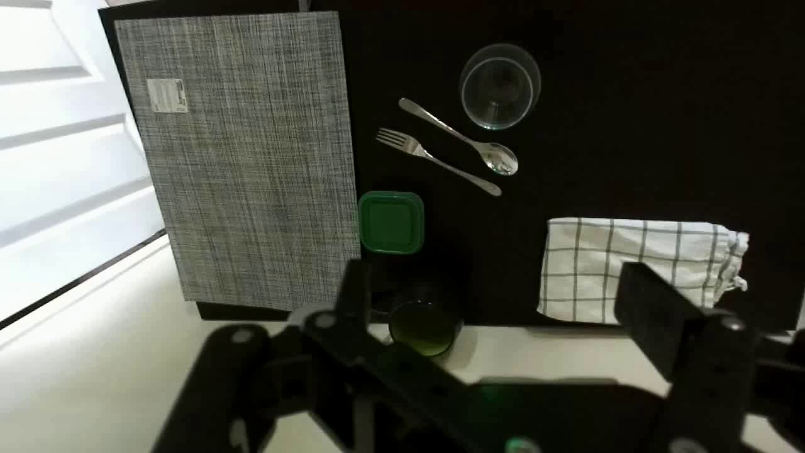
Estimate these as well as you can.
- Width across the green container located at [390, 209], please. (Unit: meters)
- 0.089 meters.
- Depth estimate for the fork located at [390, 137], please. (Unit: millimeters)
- 612 millimeters.
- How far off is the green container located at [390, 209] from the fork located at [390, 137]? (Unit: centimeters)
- 9.6 centimeters.
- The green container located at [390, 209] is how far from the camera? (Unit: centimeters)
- 62.0 centimeters.
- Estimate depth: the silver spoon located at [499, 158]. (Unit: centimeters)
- 58.8 centimeters.
